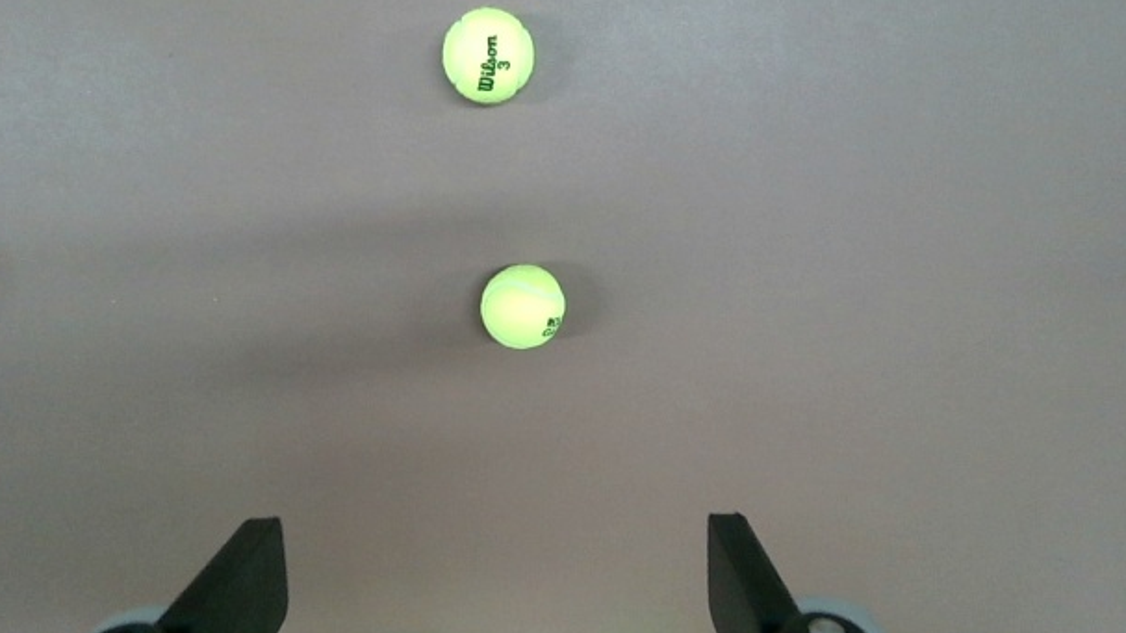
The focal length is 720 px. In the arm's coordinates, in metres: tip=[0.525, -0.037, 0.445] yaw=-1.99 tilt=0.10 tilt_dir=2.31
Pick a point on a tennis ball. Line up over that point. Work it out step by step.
Tennis ball: at (488, 54)
Spot straight below the gripper: (546, 229)
Error right in the image ≈ -0.038 m
Error up in the image ≈ 0.137 m
Image right, in the arm's axes = (cos(yaw), sin(yaw)) = (cos(-1.99), sin(-1.99)) = (-0.407, -0.913)
Image up, in the arm's axes = (-sin(yaw), cos(yaw)) = (0.913, -0.407)
Move = error right * image right + error up * image up = -0.038 * (-0.407, -0.913) + 0.137 * (0.913, -0.407) = (0.141, -0.021) m
New position = tip + move = (0.525, -0.037) + (0.141, -0.021) = (0.666, -0.058) m
Distance to move = sqrt(0.141^2 + (-0.021)^2) = 0.143 m
Lined up to begin with (within 0.02 m)? 0.143 >= 0.02, so no
